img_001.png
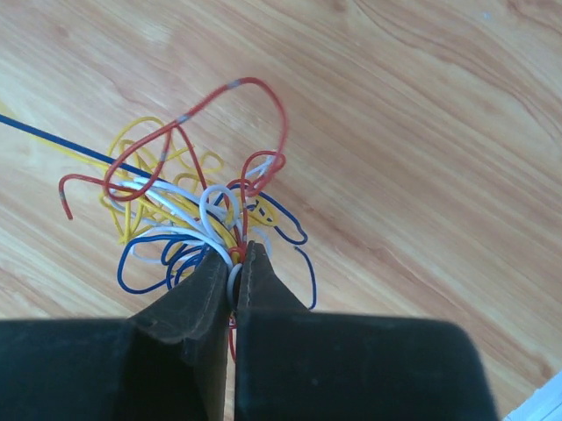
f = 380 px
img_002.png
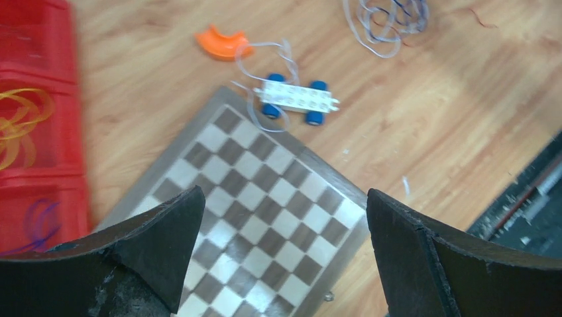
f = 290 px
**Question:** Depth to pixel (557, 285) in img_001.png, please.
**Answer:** 259 millimetres.

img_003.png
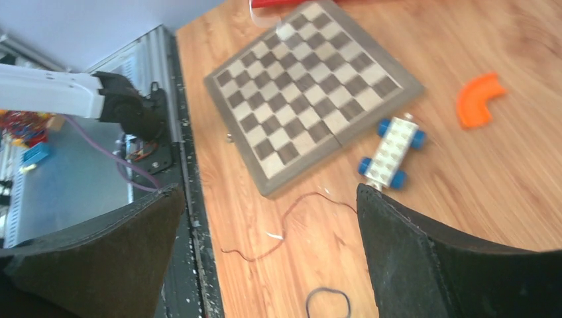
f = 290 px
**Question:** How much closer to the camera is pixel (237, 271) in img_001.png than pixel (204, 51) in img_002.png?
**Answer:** 315 millimetres.

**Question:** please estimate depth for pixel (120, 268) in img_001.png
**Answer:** 274 millimetres.

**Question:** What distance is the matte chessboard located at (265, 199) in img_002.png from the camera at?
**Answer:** 382 millimetres.

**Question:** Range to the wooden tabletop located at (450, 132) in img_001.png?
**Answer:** 241 millimetres.

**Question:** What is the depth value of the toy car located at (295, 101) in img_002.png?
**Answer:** 403 millimetres.

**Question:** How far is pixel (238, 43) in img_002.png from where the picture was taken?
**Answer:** 422 millimetres.

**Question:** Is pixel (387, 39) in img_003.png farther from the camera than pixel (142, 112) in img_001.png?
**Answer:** Yes.

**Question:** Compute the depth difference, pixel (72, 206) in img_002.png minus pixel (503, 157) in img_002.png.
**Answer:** -119 millimetres.

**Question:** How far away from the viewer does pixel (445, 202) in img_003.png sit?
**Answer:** 370 millimetres.

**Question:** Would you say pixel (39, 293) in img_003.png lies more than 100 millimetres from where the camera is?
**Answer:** No.

